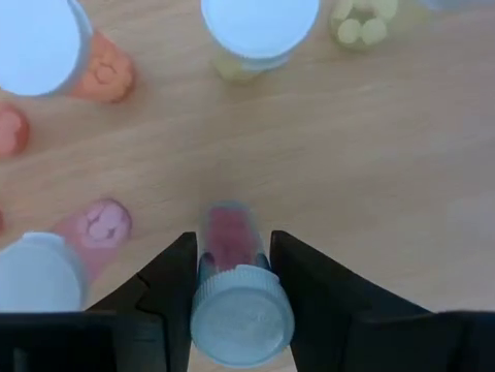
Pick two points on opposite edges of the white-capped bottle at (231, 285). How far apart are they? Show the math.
Actual size: about 2.1 cm
Edge pixels: (199, 282), (283, 290)
Size in the image = sqrt((283 - 199)^2 + (290 - 282)^2) = 84 px
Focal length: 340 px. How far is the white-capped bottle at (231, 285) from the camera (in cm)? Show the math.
Depth = focal length * actual size / size in the image = 340 * 2.1 / 84 = 8.5 cm
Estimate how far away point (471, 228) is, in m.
0.143
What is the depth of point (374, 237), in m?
0.146
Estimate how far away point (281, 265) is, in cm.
9.3
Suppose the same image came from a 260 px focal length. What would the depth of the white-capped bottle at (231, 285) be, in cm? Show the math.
Depth = focal length * actual size / size in the image = 260 * 2.1 / 84 = 6.5 cm
